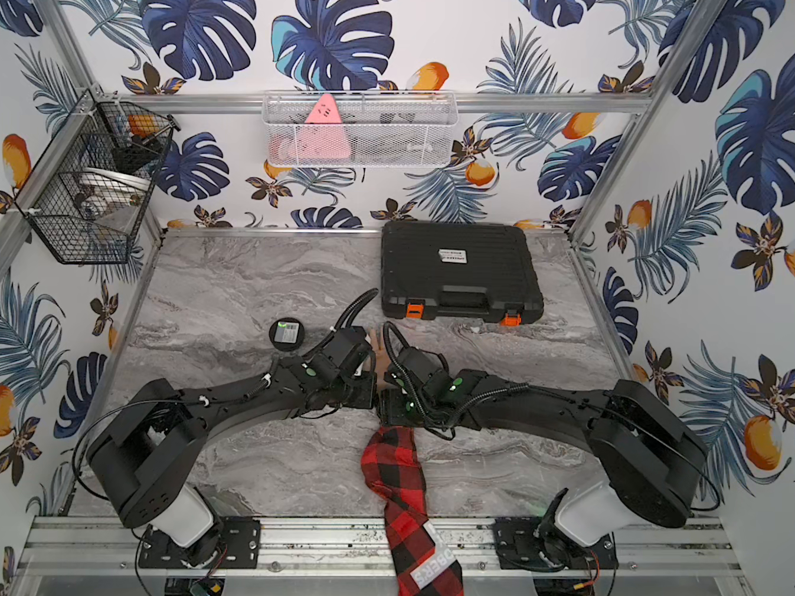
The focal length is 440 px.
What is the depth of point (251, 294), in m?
1.11
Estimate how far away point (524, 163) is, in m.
1.10
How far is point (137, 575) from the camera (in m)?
0.70
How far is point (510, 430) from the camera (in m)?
0.59
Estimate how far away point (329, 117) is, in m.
0.90
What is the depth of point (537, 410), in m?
0.54
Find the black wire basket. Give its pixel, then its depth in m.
(84, 201), 0.852 m
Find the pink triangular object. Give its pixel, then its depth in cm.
(323, 137), 88.9 cm
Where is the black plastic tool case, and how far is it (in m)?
(474, 271), 1.065 m
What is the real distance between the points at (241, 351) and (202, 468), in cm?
25.9
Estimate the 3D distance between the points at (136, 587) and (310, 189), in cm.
91.1
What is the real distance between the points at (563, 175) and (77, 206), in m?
1.13
